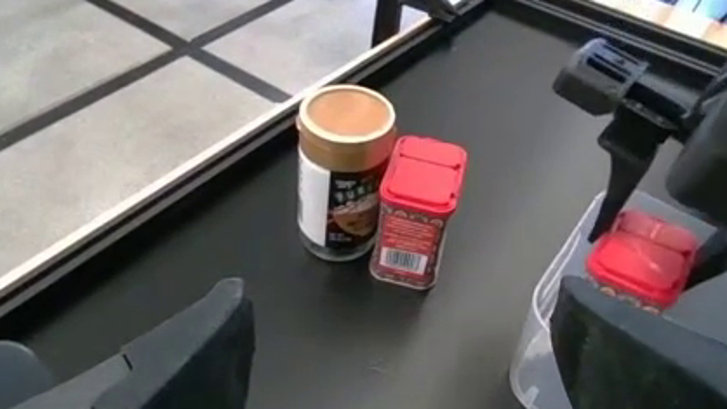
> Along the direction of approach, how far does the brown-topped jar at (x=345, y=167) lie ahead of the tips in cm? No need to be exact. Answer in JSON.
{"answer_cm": 26}
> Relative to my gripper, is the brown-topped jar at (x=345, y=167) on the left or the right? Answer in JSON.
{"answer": "left"}
